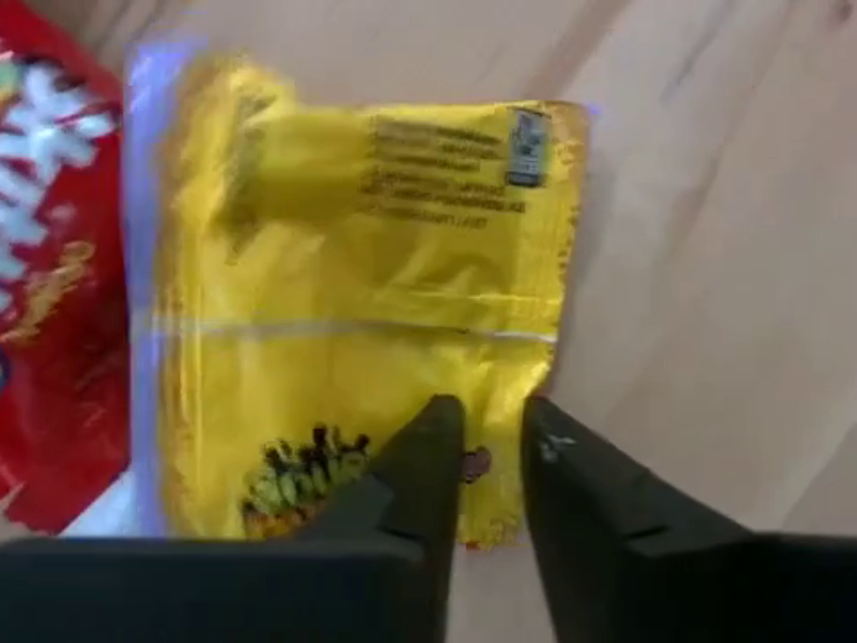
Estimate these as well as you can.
> how do i move the hand so it points straight at the crinkly yellow candy packet at <352, 295>, left/right and up/down
Give it in cm. A rough figure will do. Positive means left and down.
(+2, -3)
